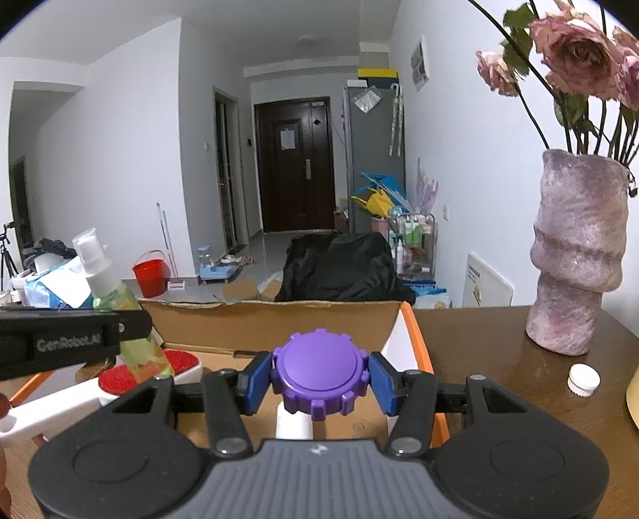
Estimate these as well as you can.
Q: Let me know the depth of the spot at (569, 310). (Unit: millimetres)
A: 259 mm
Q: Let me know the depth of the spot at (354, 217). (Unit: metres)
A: 2.823 m
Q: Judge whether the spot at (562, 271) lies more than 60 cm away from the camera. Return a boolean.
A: false
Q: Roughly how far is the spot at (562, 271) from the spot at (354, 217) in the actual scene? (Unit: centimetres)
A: 266.1 cm
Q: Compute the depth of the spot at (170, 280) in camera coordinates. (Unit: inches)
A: 102.6 in
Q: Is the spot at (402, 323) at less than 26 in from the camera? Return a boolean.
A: true
